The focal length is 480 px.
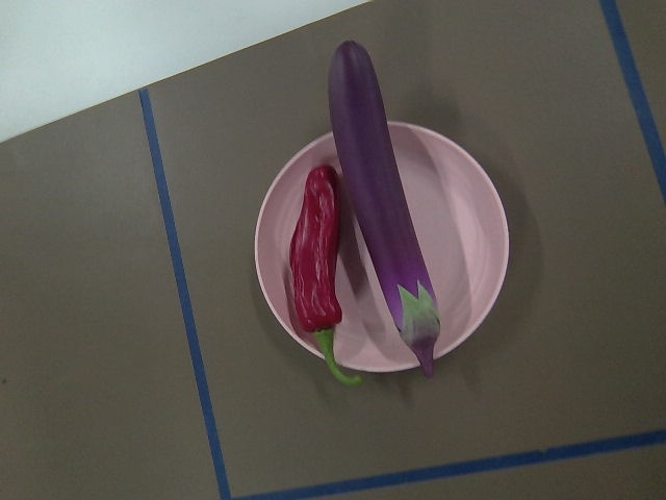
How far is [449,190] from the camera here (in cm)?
38.9

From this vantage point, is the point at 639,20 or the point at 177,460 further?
the point at 177,460

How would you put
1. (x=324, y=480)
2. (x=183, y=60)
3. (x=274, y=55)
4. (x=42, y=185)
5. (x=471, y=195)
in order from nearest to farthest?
(x=471, y=195), (x=324, y=480), (x=274, y=55), (x=42, y=185), (x=183, y=60)

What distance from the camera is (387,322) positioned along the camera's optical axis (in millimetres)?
397

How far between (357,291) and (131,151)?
26.1 cm

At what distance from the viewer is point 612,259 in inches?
14.28

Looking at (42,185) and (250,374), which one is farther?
(42,185)

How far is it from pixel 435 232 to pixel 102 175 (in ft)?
1.074

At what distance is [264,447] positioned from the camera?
0.422m

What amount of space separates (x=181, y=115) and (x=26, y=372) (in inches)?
11.92

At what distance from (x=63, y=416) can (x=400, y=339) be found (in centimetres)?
34.1

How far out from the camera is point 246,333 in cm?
43.1

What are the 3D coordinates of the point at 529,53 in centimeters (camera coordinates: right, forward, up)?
(15.6, 38.4, 15.8)

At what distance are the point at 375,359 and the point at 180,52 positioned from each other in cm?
43.0

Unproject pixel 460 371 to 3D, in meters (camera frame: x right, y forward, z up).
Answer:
(0.102, 0.386, -0.095)

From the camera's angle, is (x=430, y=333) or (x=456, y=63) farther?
(x=456, y=63)

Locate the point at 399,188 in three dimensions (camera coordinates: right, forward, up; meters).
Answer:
(0.049, 0.357, 0.047)

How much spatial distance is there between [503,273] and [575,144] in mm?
118

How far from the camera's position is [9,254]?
499mm

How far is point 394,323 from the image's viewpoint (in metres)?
0.395

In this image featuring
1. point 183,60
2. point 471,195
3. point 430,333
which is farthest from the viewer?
point 183,60

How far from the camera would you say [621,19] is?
368 mm

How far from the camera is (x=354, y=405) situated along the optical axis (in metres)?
0.405
